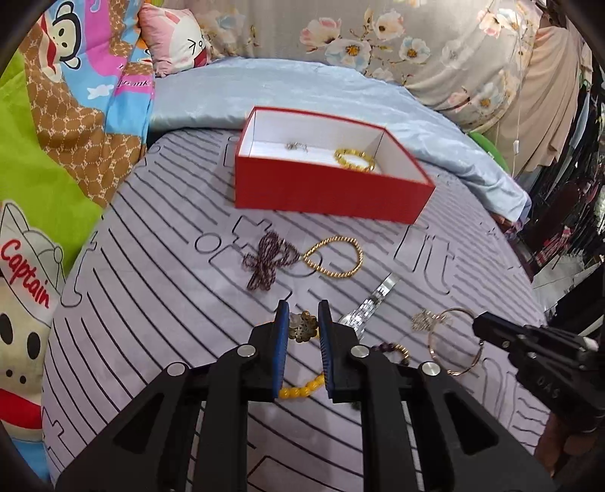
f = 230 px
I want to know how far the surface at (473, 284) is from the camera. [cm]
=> About 24.0 centimetres.
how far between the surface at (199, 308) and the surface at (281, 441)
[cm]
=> Straight line: 11.9 centimetres.
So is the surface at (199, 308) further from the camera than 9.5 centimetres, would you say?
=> Yes.
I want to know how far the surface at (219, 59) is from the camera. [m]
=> It's 0.780 metres away.
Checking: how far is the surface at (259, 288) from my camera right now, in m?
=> It's roughly 0.192 metres from the lens.
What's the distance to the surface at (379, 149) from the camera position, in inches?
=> 15.0 inches, roughly.
